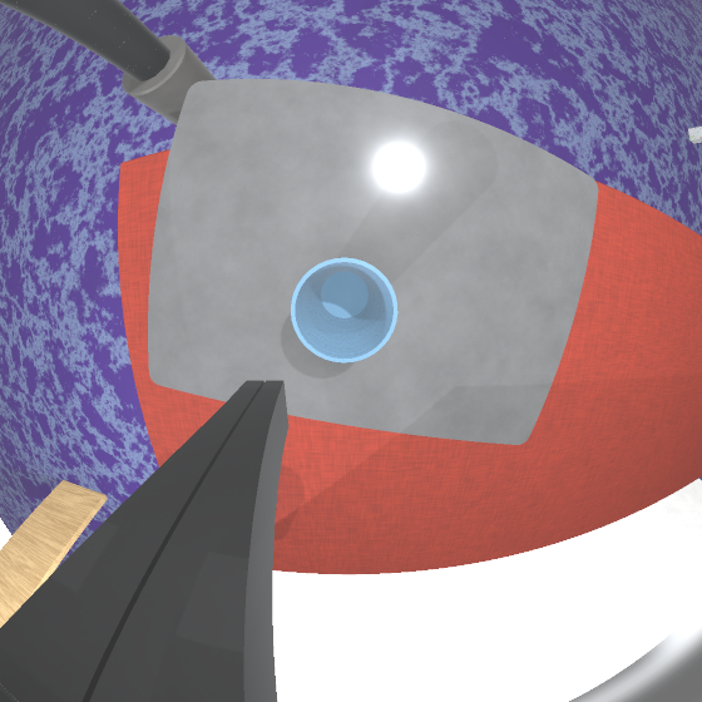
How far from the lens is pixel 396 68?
744 millimetres

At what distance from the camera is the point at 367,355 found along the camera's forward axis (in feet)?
0.727

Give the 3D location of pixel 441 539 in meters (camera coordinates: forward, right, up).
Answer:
(0.418, 0.145, -0.302)

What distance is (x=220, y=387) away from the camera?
0.329 m

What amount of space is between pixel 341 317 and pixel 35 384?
1.923 meters

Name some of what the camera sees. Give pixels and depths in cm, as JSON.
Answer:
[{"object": "cup", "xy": [344, 310], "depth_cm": 30.1}]

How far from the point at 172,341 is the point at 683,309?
775mm

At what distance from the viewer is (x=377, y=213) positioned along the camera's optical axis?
0.277 m

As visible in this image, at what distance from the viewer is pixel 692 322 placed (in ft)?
1.030

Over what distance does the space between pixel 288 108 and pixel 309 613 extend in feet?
2.324

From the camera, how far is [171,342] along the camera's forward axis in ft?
1.023

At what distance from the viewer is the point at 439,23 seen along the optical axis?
66.2cm

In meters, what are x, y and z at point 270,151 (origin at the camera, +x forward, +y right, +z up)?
(0.254, -0.079, 0.196)

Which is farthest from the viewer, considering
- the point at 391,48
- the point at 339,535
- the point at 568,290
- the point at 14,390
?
the point at 14,390

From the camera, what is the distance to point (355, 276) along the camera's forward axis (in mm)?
291

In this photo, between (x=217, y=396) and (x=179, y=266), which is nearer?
(x=179, y=266)

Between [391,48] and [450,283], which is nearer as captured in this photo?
[450,283]

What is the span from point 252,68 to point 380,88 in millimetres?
460
